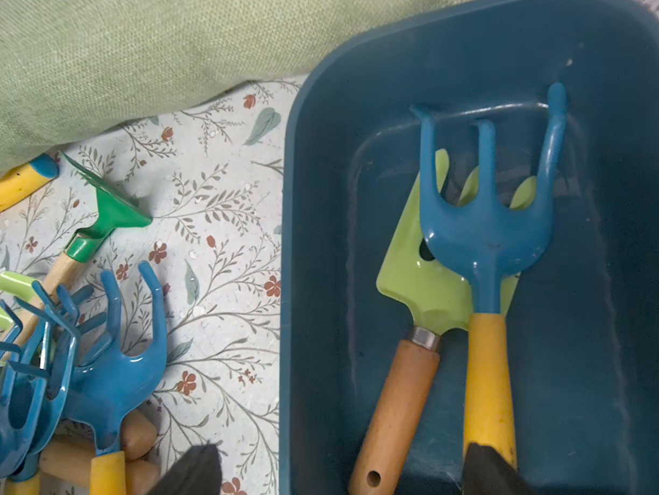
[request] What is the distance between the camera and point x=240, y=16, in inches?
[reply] 7.7 in
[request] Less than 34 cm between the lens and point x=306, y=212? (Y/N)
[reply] Y
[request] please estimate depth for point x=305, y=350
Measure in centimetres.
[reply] 17.1 cm
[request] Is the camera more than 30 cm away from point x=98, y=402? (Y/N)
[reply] N
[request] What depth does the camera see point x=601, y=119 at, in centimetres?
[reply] 17.6 cm
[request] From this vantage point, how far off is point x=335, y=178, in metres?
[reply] 0.222 m
